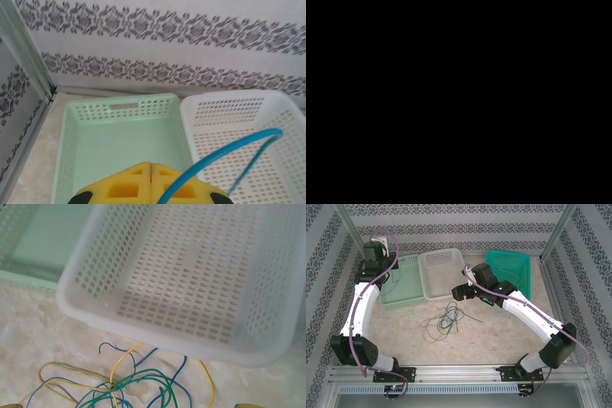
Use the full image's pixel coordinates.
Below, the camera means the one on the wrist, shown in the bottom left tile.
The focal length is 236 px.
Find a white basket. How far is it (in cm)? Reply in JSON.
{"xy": [79, 300], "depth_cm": 31.6}
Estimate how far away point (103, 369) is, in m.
0.358
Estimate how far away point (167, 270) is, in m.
0.378
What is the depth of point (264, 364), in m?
0.207
